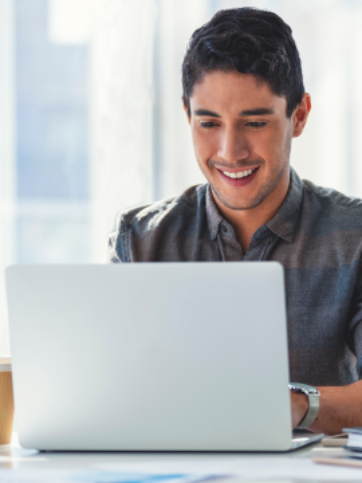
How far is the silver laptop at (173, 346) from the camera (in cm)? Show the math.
Endpoints: (10, 352), (288, 352)
Real size: about 31.7 cm
Size in pixels = 288 - 10 = 278 px
Focal length: about 1880 px
Distance = focal length * real size / size in pixels = 1880 * 31.7 / 278 = 214.4 cm
